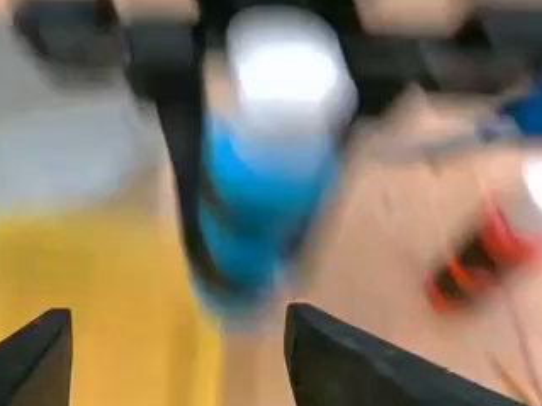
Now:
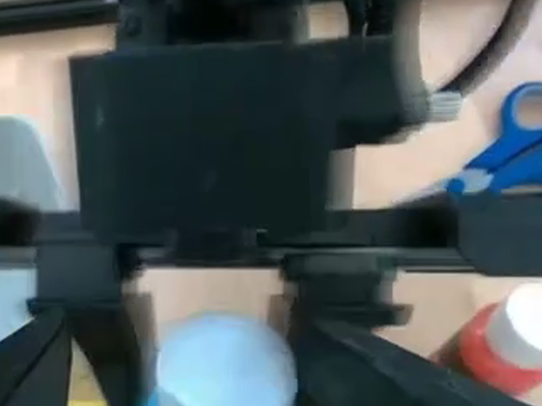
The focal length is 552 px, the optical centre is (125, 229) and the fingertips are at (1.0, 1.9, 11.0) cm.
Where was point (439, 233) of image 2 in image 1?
[468, 37]
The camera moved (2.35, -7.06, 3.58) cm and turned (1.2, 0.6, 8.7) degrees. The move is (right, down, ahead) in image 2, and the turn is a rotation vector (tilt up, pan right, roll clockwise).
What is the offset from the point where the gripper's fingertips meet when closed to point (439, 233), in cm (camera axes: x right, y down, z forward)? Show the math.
In image 1: (468, 37)
Lens distortion: small
Without the rotation = (468, 37) rotated by (-1.2, -0.6, -8.7) degrees = (426, 3)
Parallax in y = 3 - 233 = -230 px
Pixels from centre = 3 - 229 = -226 px
Depth = (focal length * move down - pixels from centre * move ahead) / parallax = (552 * (-7.06) - (-226) * 3.58) / (-230) = (-3897.12 - (-809.08)) / (-230) = -3088.04 / (-230) = 13.4 cm
Right of the camera = (x - centre x) * depth / focal length = (439 - 125) * 13.4 / 552 = 7.6 cm
Down from the camera = (y - centre y) * depth / focal length = (233 - 229) * 13.4 / 552 = 0.1 cm
Offset = (right, down, depth) - fingertips = (7.6, 0.1, 13.4) - (1.0, 1.9, 11.0) = (6.6, -1.8, 2.4) cm
Between the fingers? no
